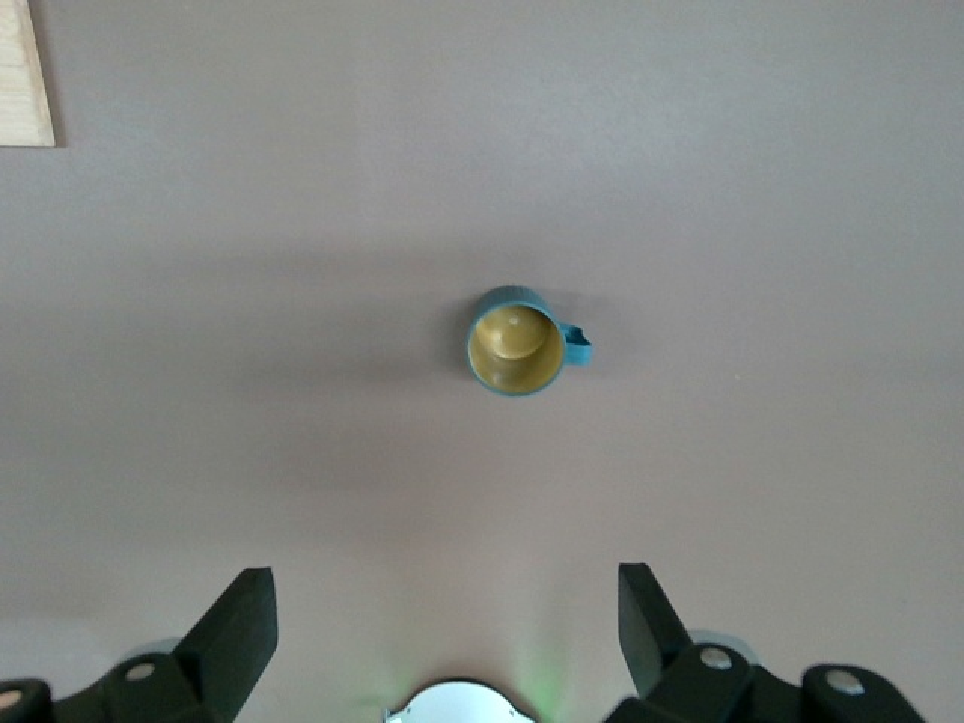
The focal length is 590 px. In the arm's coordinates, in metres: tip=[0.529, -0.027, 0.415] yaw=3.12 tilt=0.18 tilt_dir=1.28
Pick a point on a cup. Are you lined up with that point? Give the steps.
Cup: pixel (515, 344)
Spot straight below the gripper: (489, 311)
Gap right in the picture ≈ 0.024 m
Gap up in the picture ≈ -0.039 m
Picture right, in the arm's axes = (cos(yaw), sin(yaw)) = (cos(3.12), sin(3.12)) = (-1.000, 0.022)
Picture up, in the arm's axes = (-sin(yaw), cos(yaw)) = (-0.022, -1.000)
Move = gap right × picture right + gap up × picture up = 0.024 × (-1.000, 0.022) + (-0.039) × (-0.022, -1.000) = (-0.023, 0.040) m
Goal = tip + move = (0.529, -0.027) + (-0.023, 0.040) = (0.506, 0.013) m
Distance to move = √((-0.023)² + 0.040²) = 0.046 m
Lined up (within 0.02 m)? 0.046 ≥ 0.02, so no
